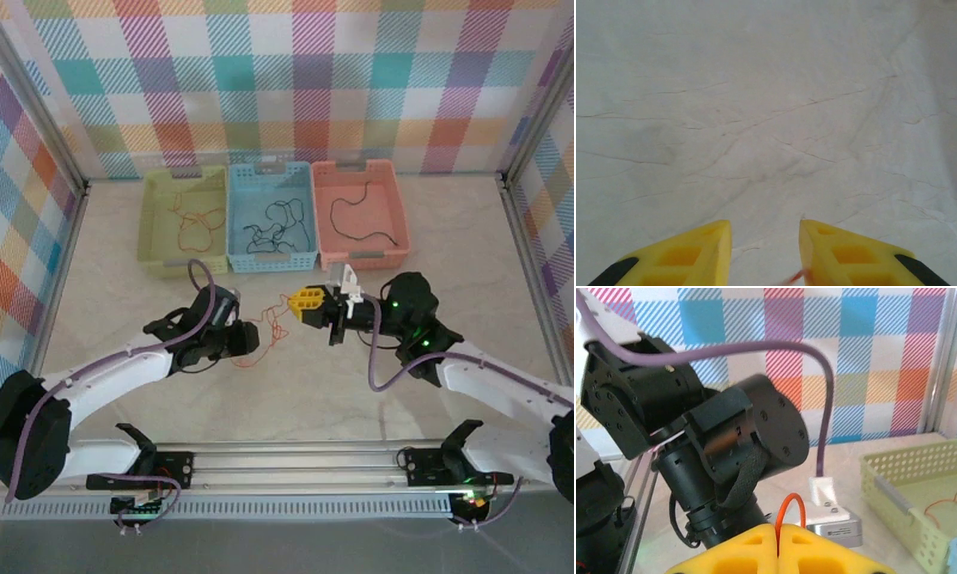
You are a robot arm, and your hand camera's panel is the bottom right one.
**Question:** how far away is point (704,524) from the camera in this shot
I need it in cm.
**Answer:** 22.9 centimetres.

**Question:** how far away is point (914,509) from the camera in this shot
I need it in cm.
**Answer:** 38.5 centimetres.

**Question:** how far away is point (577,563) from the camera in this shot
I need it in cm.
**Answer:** 40.3 centimetres.

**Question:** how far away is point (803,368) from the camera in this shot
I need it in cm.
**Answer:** 69.8 centimetres.

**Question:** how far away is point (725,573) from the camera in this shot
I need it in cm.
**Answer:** 7.4 centimetres.

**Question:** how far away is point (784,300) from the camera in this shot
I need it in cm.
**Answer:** 62.6 centimetres.

